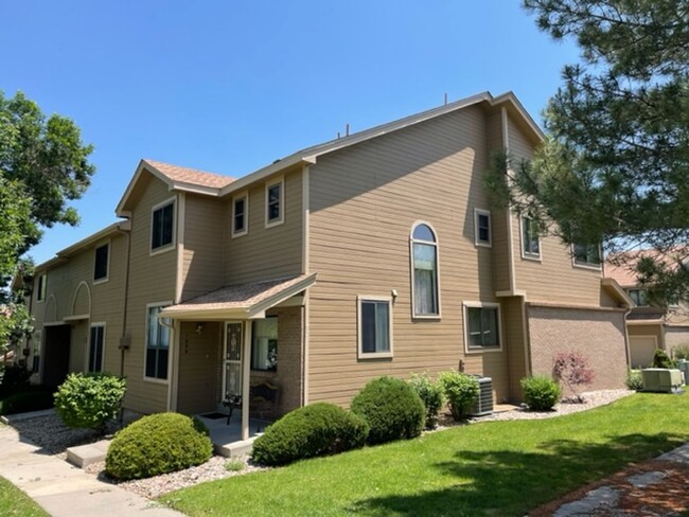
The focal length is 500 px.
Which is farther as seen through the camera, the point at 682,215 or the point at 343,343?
the point at 343,343

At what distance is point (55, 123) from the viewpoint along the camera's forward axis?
67.3 feet

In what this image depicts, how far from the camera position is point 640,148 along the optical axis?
661cm

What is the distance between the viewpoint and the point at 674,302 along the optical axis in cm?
609

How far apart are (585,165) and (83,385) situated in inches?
441

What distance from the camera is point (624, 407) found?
1406cm

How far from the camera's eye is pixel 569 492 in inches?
275

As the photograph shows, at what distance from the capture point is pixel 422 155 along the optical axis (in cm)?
1424

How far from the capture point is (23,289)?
23.9m

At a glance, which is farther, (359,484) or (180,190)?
(180,190)

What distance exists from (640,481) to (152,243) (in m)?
13.0

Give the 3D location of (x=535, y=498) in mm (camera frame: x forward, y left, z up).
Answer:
(6691, -2543, -3191)

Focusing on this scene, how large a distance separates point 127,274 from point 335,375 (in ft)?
28.1

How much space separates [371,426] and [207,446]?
127 inches

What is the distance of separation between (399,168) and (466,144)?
3.25 m

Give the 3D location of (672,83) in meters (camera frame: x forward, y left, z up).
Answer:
(6.08, -3.96, 2.12)

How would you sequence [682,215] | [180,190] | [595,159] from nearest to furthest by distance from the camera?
[682,215] → [595,159] → [180,190]

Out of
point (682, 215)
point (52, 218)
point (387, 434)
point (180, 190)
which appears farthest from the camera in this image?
point (52, 218)

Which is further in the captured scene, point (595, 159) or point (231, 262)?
point (231, 262)

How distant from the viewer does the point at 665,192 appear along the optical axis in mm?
6074

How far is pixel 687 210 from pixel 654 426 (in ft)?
26.1

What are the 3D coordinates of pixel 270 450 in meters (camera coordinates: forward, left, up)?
(8.87, 1.30, -3.39)

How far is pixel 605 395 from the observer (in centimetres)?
1648
